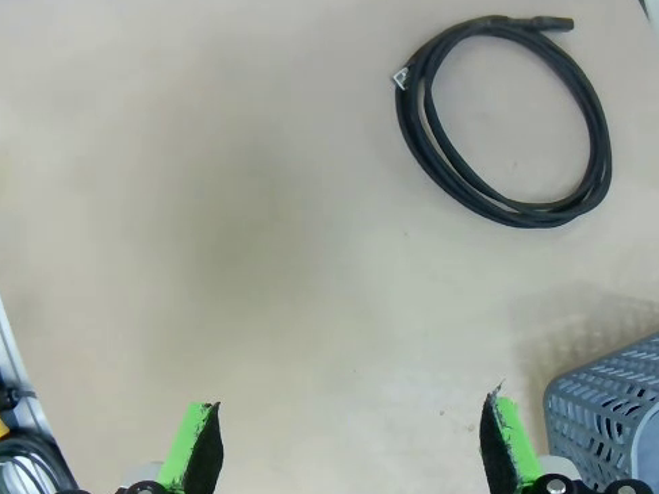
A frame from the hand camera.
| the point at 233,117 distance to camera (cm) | 32.6 |
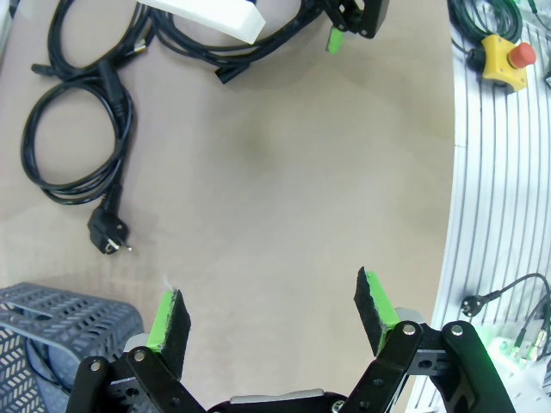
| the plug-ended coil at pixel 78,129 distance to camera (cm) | 28.6 |
